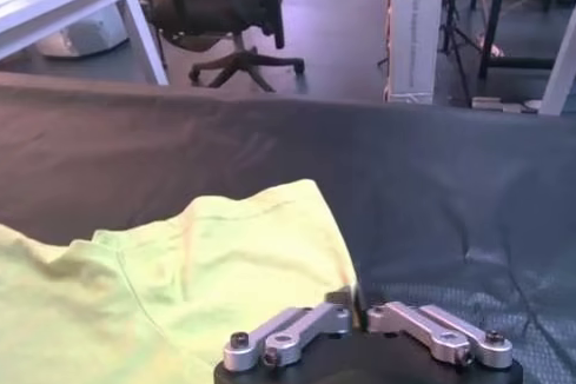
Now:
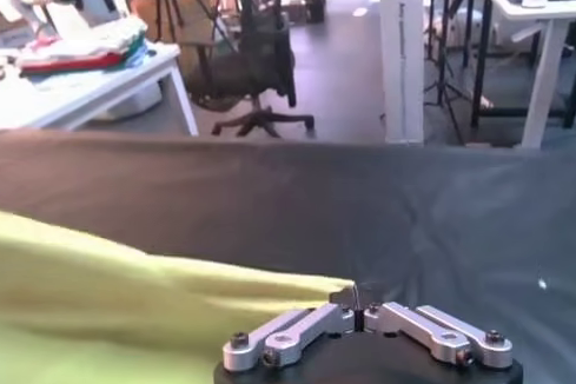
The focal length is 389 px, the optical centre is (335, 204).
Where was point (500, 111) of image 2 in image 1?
[510, 61]
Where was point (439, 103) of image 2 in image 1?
[445, 49]
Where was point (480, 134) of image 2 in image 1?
[488, 87]
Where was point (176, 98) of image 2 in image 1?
[136, 32]
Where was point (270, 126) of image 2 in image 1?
[255, 70]
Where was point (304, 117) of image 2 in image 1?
[293, 60]
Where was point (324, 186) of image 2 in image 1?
[318, 173]
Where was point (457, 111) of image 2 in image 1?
[465, 59]
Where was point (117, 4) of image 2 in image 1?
out of view
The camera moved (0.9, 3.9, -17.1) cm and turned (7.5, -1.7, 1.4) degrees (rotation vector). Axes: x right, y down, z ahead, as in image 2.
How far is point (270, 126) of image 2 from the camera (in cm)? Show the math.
In image 1: (255, 70)
Lens distortion: small
Corrected for the turn = (255, 70) rotated by (-7.5, 1.7, -1.4) degrees = (267, 127)
Parallax in x = 267 - 270 = -3 px, too small to triangulate
Estimated depth ≈ 221.6 cm
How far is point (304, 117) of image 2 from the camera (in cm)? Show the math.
In image 1: (293, 60)
Lens distortion: small
Corrected for the turn = (293, 60) rotated by (-7.5, 1.7, -1.4) degrees = (303, 117)
Parallax in x = 303 - 304 = -1 px, too small to triangulate
Estimated depth ≈ 237.5 cm
